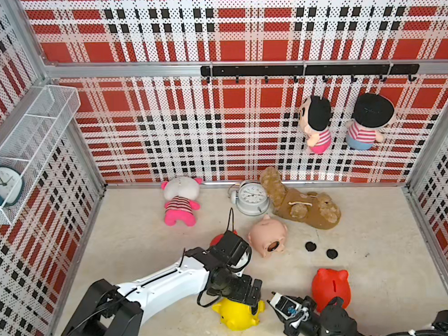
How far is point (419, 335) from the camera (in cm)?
52.4
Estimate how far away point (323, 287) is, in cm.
87.8
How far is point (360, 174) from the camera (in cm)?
125.9
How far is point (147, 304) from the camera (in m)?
0.497
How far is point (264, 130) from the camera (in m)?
1.116
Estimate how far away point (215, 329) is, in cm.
89.1
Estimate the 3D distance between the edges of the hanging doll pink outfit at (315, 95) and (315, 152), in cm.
16.6
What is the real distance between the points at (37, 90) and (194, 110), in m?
0.429
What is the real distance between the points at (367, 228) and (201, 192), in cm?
59.0
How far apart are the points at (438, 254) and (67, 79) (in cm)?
128.2
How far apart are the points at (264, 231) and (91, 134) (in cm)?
66.4
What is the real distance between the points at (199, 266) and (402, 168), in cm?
94.6
